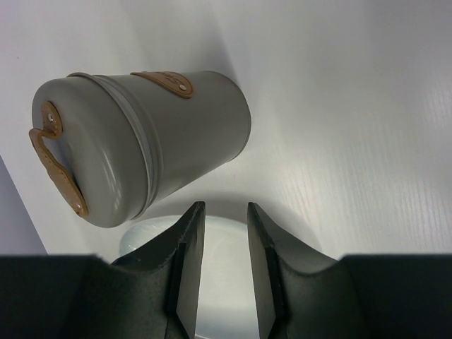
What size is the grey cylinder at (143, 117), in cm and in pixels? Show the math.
Physical span ≈ 16.8 cm
Edges: (49, 175), (216, 73)
Apparent span = √((216 − 49)² + (175 − 73)²) = 196 px
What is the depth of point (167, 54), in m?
0.312
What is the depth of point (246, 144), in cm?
29.7
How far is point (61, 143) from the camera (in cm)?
16.8
